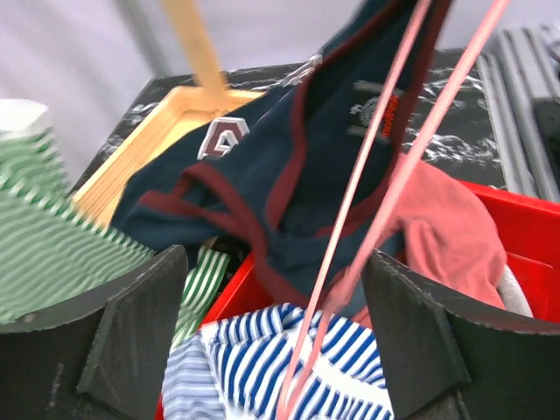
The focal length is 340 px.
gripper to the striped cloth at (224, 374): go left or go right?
Going by the photo, left.
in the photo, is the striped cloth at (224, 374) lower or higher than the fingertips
In the photo, the striped cloth at (224, 374) appears lower than the fingertips.
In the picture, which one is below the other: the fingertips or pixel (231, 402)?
Pixel (231, 402) appears below the fingertips in the picture.
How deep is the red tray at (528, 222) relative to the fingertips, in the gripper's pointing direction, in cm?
Roughly 12.9 centimeters ahead of the tips.
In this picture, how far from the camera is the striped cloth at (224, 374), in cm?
24.4 centimeters, roughly.
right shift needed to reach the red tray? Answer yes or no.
Yes.
